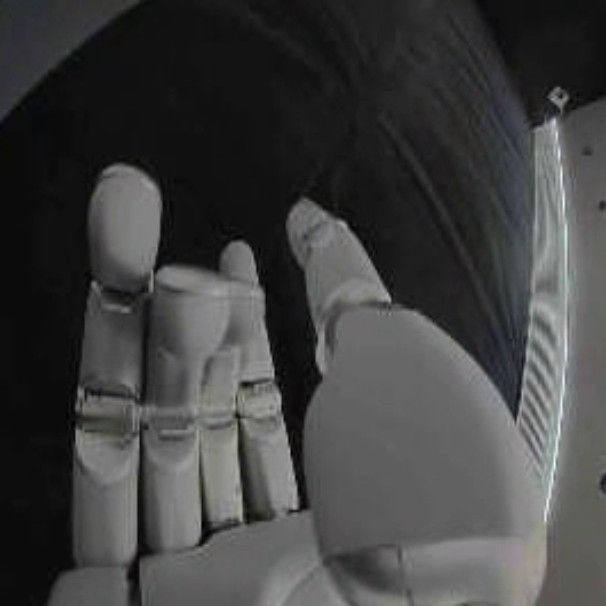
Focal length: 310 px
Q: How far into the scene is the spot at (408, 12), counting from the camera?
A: 1.13 m
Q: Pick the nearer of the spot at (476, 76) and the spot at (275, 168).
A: The spot at (275, 168)
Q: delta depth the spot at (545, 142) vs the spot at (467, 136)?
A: 0.77 m
